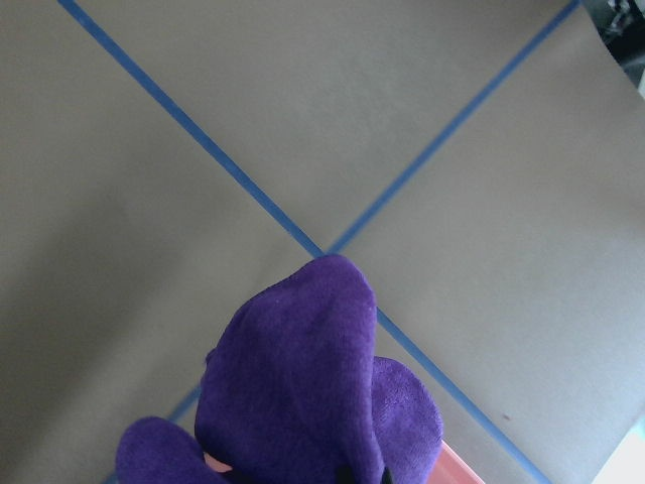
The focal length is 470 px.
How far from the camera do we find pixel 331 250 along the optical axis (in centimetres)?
43.1

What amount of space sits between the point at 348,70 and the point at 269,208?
0.496 feet

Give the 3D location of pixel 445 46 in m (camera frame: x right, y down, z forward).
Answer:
(0.122, -0.194, 0.466)

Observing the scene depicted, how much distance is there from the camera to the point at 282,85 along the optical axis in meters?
0.422

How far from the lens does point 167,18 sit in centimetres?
39.6

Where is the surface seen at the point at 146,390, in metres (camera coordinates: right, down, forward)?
(-0.147, 0.125, 0.387)

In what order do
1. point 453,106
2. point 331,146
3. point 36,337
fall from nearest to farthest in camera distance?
point 36,337
point 331,146
point 453,106

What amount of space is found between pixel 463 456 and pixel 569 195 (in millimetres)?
294

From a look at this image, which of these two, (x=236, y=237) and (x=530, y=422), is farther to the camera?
(x=530, y=422)

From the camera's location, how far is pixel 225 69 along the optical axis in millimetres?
408

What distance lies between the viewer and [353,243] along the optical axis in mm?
437

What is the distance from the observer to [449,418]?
0.459 meters

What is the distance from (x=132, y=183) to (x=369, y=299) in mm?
283

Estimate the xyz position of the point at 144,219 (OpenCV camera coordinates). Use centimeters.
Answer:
(-14.9, -1.8, 38.8)

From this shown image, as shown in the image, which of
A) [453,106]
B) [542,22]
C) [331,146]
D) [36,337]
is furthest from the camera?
[542,22]

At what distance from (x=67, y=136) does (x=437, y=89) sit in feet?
1.111

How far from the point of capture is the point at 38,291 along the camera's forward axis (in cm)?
36.6

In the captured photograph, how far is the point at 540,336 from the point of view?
0.488 m

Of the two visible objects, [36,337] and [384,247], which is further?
[384,247]

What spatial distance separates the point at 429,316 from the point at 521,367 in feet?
0.388

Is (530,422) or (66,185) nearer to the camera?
(66,185)

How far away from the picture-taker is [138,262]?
38.6 cm

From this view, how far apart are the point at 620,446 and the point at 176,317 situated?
49.4cm
